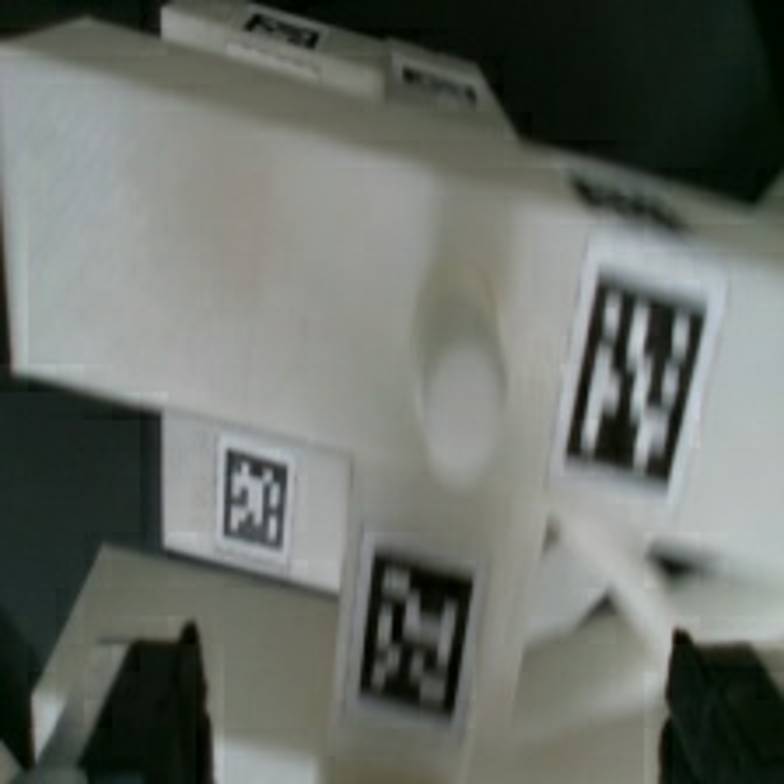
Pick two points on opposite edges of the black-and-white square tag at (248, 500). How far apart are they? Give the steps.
True size ≈ 2.4 cm
Opposite edges: (218, 500), (292, 500)
Size in pixels = 292 - 218 = 74 px
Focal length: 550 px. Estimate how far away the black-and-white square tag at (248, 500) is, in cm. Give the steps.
Distance = focal length * true size / size in pixels = 550 * 2.4 / 74 = 17.8 cm
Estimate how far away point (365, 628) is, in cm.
11.0
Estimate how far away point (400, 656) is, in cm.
11.1
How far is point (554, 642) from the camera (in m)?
0.13
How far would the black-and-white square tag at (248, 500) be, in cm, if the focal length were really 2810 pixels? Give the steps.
Distance = focal length * true size / size in pixels = 2810 * 2.4 / 74 = 91.1 cm
